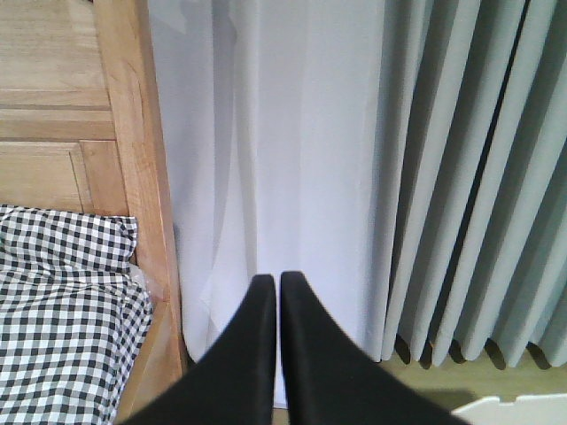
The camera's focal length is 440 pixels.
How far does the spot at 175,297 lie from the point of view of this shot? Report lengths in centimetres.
92 centimeters

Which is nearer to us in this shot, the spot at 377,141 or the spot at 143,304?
The spot at 143,304

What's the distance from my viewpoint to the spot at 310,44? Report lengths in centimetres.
78 centimeters

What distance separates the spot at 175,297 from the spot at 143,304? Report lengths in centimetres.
13 centimeters

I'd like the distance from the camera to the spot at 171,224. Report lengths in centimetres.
86 centimeters

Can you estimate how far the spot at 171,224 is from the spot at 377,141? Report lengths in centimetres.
46 centimeters

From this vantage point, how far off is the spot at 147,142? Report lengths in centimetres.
74 centimeters

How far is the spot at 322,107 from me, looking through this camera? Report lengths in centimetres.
82 centimeters

